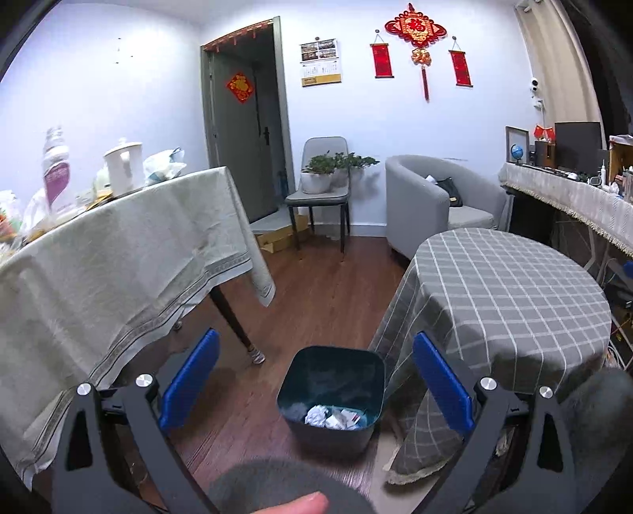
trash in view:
yes
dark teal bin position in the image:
(332, 395)
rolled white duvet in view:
no
